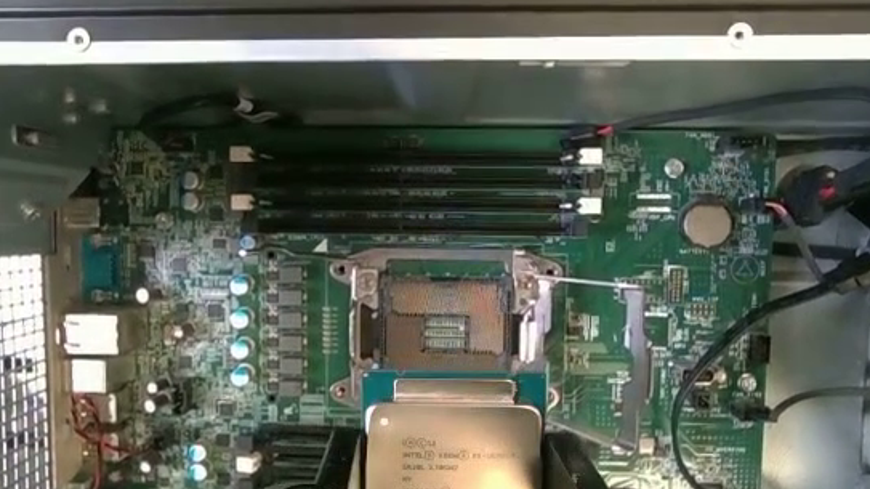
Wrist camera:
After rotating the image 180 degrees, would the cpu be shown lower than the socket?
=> no
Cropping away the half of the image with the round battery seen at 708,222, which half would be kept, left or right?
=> left
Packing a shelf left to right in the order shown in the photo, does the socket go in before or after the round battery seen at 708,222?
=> before
